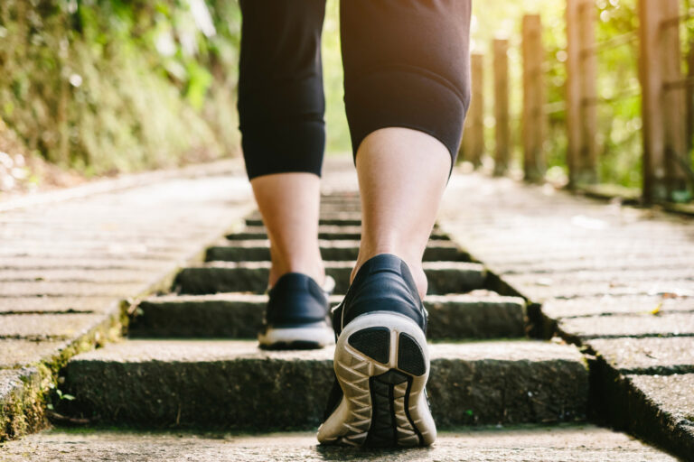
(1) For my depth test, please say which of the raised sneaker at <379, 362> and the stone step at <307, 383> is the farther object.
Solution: stone step
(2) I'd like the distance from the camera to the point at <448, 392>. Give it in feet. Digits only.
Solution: 4.5
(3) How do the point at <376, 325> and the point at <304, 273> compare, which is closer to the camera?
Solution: point at <376, 325>
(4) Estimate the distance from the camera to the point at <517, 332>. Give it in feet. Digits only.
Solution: 5.5
